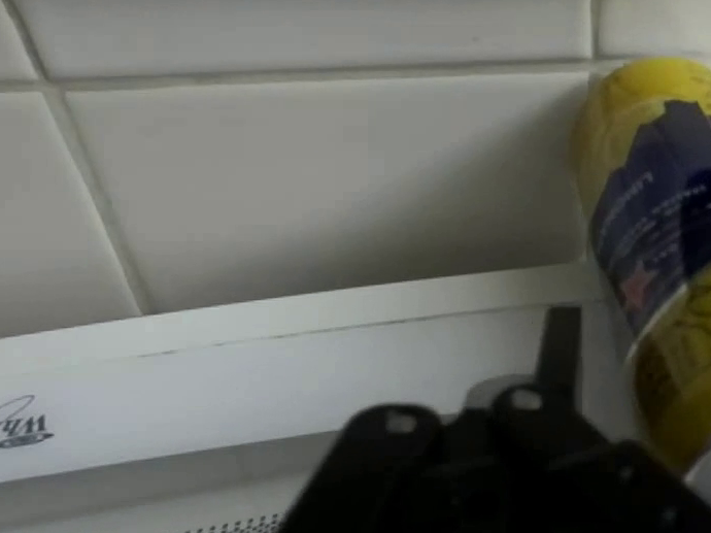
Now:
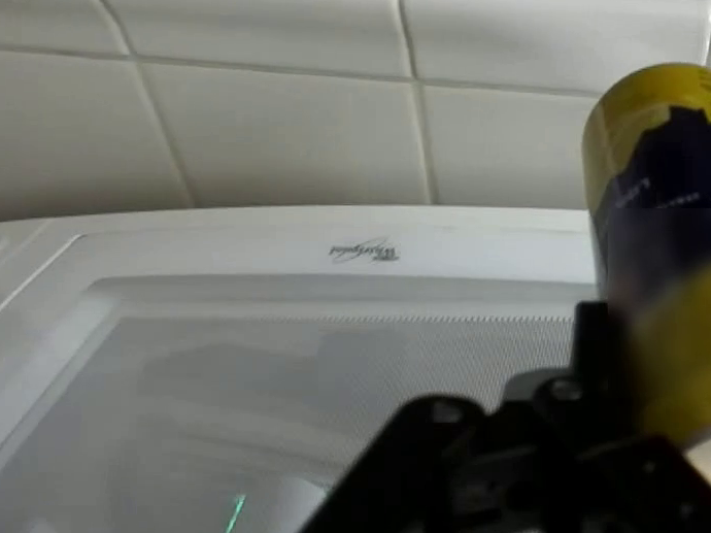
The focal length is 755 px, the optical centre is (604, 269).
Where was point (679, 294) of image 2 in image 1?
moved
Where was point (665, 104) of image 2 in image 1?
moved
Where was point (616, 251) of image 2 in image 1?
moved
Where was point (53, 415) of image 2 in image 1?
out of view
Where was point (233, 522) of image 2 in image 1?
out of view
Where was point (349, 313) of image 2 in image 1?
out of view
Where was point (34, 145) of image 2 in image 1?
out of view
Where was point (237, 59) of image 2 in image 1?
out of view
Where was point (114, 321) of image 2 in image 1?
out of view
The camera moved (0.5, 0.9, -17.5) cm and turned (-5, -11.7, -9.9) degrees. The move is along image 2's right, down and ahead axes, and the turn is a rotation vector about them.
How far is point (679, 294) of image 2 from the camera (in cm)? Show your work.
Same point in image 1: it moved, so can't triangulate
Depth ≈ 14.5 cm
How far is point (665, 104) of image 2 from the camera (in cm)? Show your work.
Same point in image 1: it moved, so can't triangulate
Depth ≈ 20.2 cm
